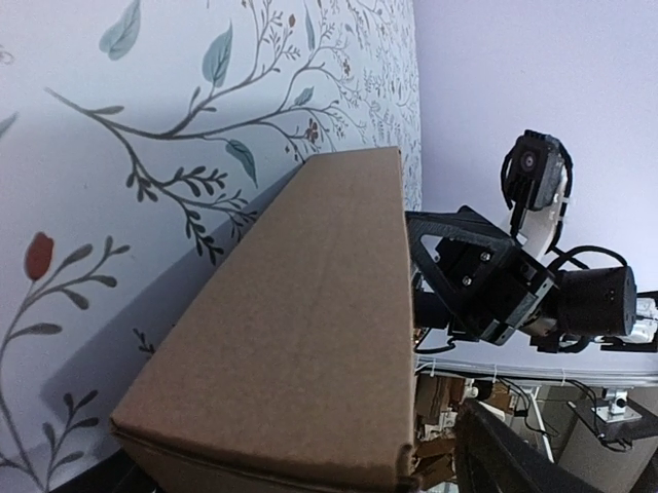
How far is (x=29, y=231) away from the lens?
0.061 metres

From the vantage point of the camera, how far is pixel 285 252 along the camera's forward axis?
0.314 feet

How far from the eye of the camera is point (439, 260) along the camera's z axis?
25.6cm

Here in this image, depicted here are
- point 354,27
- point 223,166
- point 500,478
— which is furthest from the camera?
point 354,27

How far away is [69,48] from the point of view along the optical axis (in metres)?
0.063

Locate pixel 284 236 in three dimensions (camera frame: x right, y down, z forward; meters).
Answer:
(-0.012, -0.001, 0.104)

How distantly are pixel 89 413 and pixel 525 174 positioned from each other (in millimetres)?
270

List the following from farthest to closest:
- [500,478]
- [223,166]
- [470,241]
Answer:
[470,241], [223,166], [500,478]

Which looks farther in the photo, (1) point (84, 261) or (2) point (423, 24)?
(2) point (423, 24)

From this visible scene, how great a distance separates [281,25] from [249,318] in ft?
0.505

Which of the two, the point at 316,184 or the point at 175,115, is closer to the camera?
the point at 175,115

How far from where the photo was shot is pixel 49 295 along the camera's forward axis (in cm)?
6.7

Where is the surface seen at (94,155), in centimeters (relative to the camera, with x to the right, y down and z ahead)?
(-6.1, -2.3, 7.7)

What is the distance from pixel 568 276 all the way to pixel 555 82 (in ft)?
1.809

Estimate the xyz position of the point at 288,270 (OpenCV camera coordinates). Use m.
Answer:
(-0.009, 0.007, 0.088)

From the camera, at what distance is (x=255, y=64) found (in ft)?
0.463

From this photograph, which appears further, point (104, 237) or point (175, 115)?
point (175, 115)

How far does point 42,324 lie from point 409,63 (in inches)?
23.67

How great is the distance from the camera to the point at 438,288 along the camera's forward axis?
8.76 inches

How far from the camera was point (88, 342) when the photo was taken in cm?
7.7

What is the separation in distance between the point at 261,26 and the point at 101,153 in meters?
0.104

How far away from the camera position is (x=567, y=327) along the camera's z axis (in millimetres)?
238
